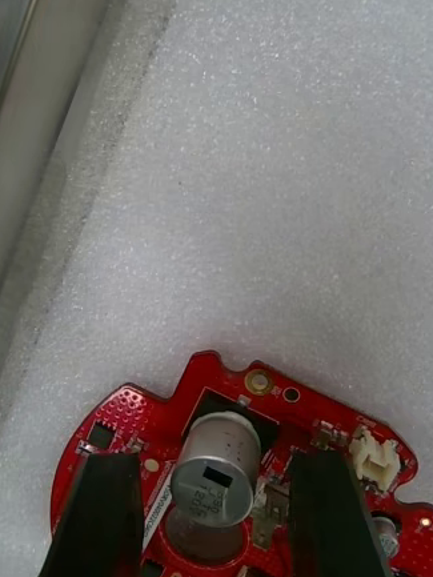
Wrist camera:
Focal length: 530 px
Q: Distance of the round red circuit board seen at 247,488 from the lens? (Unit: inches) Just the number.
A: 3.9
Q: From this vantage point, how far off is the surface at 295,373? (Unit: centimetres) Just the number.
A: 11.7
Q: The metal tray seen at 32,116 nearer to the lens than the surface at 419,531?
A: yep
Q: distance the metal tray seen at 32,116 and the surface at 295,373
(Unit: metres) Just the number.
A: 0.075
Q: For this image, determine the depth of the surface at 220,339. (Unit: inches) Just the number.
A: 4.5
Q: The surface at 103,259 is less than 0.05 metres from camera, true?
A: nope
